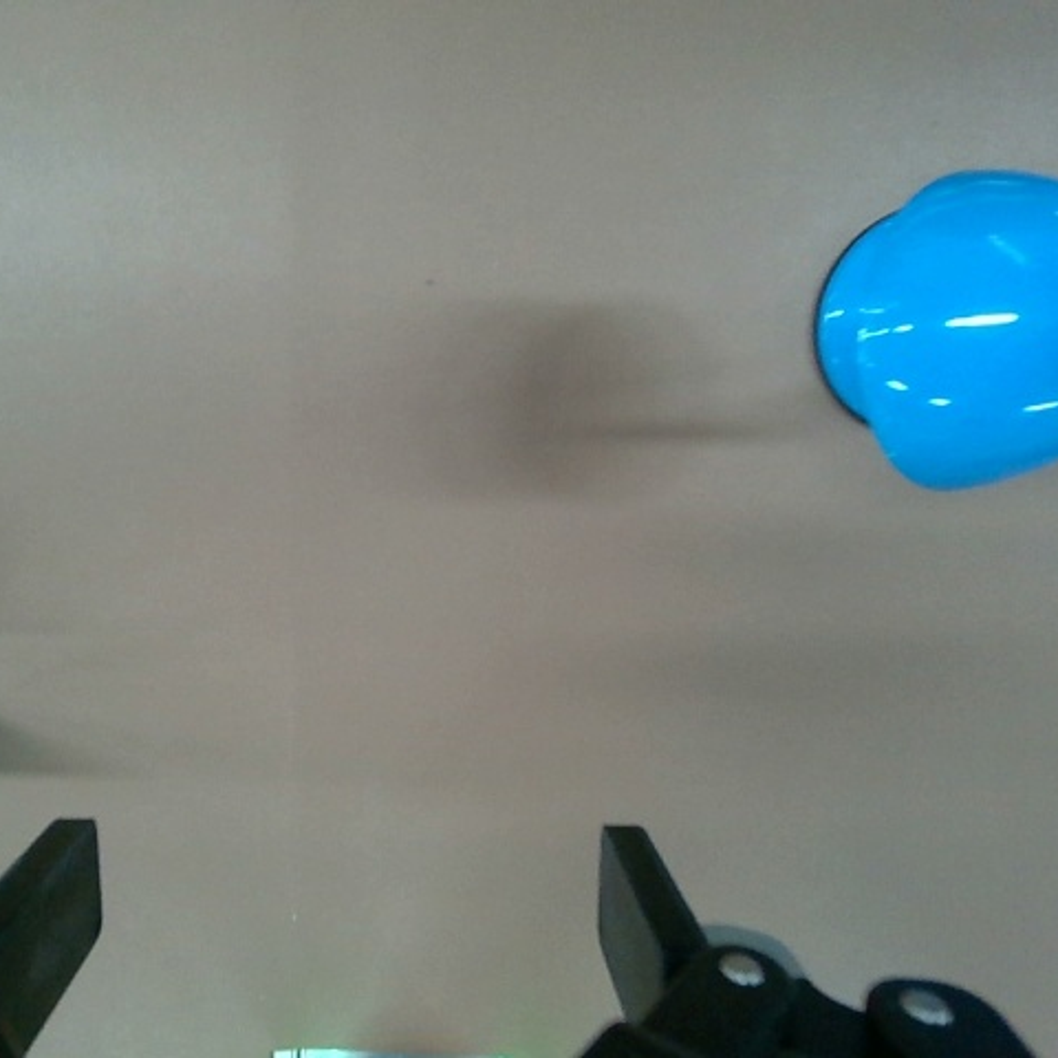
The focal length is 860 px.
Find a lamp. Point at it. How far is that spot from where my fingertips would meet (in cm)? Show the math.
Where the fingertips would meet: at (357, 843), depth: about 16.4 cm
Lamp: at (968, 331), depth: about 28.9 cm
Forward = object depth - fingertip depth = 28.9 - 16.4 = 12.5 cm
Right of the fingertips: about 20.1 cm
Down from the fingertips: about -12.9 cm
Straight-line distance = sqrt(forward^2 + right^2 + down^2) = sqrt(12.5^2 + 20.1^2 + (-12.9)^2) = 27.0 cm
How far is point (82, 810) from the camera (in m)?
0.620
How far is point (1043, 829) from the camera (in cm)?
60.6
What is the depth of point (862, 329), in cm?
31.8
